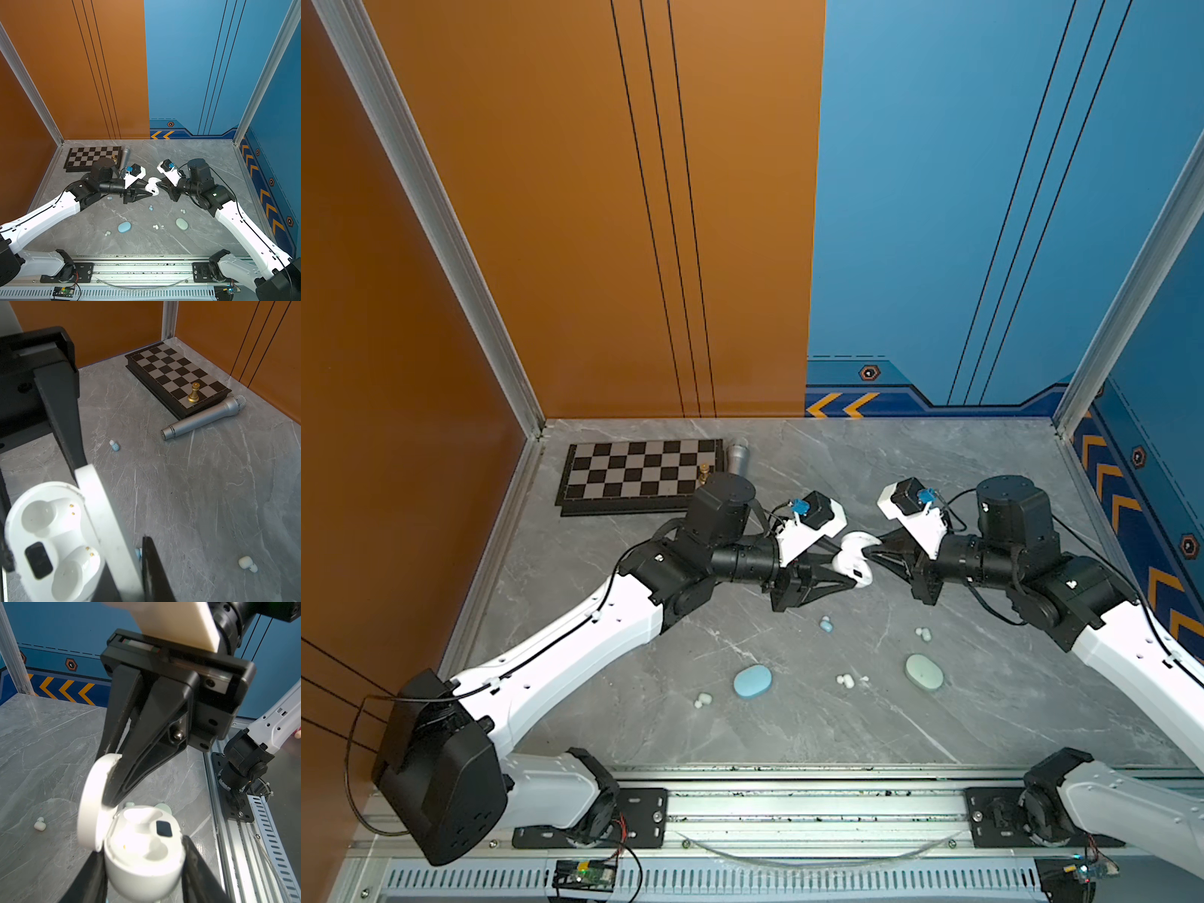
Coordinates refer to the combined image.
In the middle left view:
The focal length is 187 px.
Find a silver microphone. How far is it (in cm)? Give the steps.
Position in the image: (201, 416)
Edges: (162, 432), (246, 400)
Apparent size = √((246 − 162)² + (432 − 400)²) = 90 px
True size ≈ 22.8 cm
Distance = focal length × true size / apparent size = 187 × 22.8 / 90 = 47.4 cm
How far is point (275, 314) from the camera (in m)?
0.456
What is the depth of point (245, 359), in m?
0.567
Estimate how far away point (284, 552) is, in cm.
31.3
